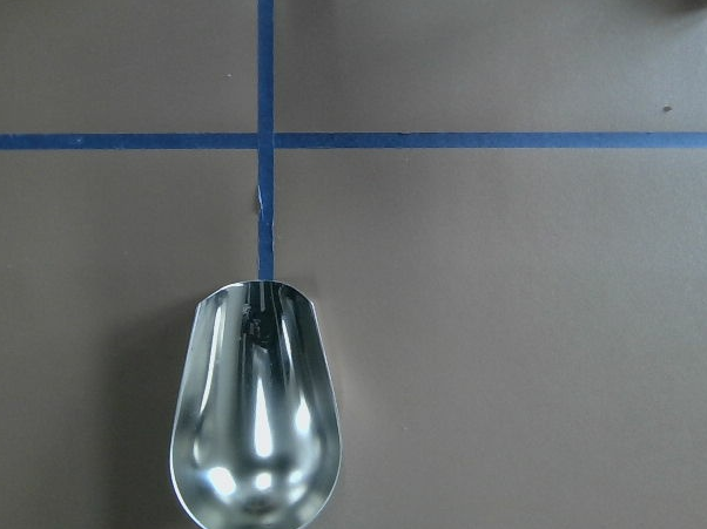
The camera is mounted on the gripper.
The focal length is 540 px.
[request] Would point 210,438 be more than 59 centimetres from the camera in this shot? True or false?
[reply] false
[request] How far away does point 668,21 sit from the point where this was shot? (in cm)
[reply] 35.1 centimetres
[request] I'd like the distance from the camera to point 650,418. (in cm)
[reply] 35.6 centimetres
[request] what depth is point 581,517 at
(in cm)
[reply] 35.6 centimetres
